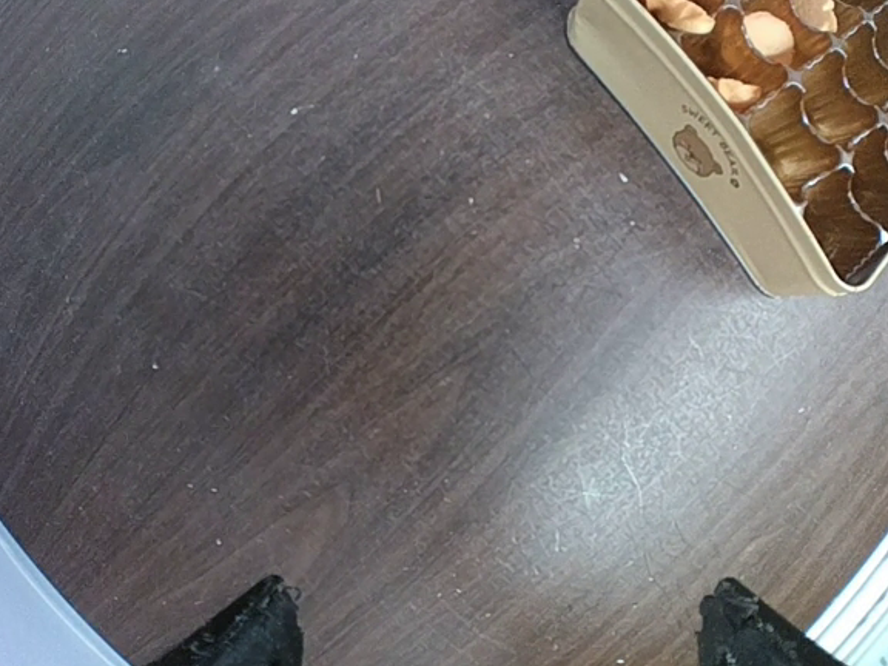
how far sideways is the tan cookie at (811, 5) from the tool tip Right: 15.6 centimeters
How far in front of the tool tip does the tan cookie at (811, 5) sit along the tool axis, ignoring sideways offset? Around 18.0 centimeters
To have my jaws aim straight at the tan cookie at (811, 5), which way in my camera view: up or down? Up
